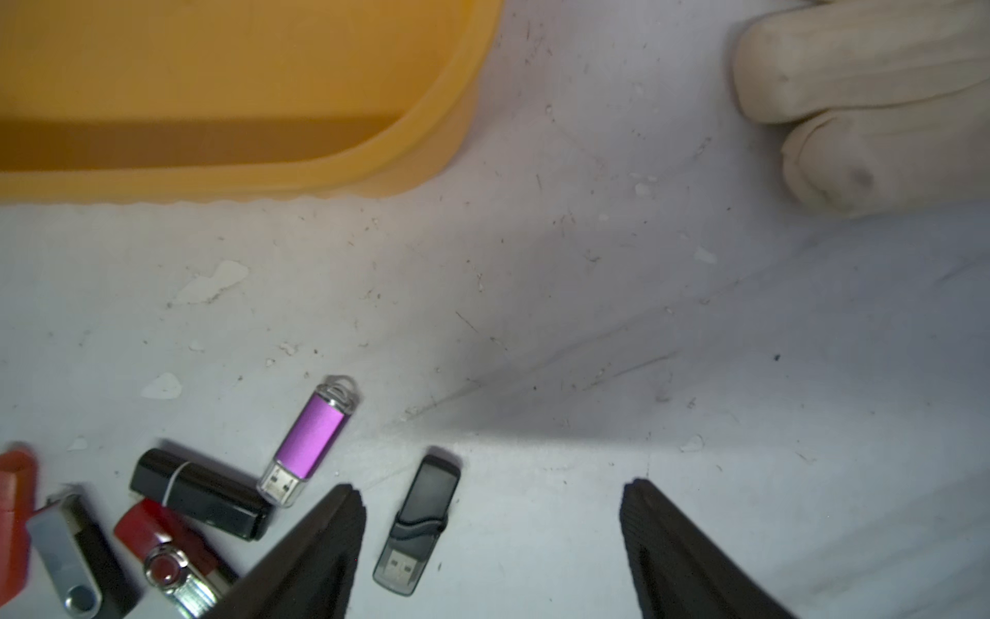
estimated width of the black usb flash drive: 0.8 in.
